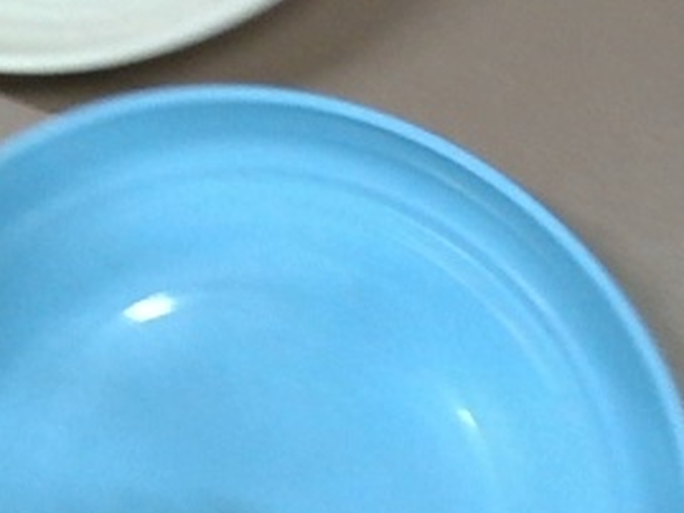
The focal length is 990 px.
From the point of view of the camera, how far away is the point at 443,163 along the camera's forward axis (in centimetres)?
19.3

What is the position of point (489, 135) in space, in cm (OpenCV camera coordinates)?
(3.2, -2.6, 21.8)

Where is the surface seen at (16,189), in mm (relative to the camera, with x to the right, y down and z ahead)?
(-70, -14, 216)

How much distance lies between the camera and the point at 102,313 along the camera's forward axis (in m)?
0.222

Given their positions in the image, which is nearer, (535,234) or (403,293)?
(535,234)

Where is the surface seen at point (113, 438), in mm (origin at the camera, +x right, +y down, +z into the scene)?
(-52, 41, 221)

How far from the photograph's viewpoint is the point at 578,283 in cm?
19.0

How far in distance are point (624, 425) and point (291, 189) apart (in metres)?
0.084

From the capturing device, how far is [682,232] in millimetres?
211

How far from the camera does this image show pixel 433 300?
20.9 cm

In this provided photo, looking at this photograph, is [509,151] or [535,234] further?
[509,151]

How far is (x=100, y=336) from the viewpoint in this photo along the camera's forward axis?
0.222m

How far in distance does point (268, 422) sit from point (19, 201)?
7.2 centimetres

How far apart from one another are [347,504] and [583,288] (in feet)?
0.232

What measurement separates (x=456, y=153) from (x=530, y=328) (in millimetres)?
38

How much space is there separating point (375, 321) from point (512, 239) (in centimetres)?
3.7

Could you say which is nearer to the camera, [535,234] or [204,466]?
[535,234]

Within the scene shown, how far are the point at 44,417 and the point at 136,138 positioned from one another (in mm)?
67

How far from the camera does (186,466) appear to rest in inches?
8.60

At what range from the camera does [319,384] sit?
21.5 cm

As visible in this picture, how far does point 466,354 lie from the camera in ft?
0.682
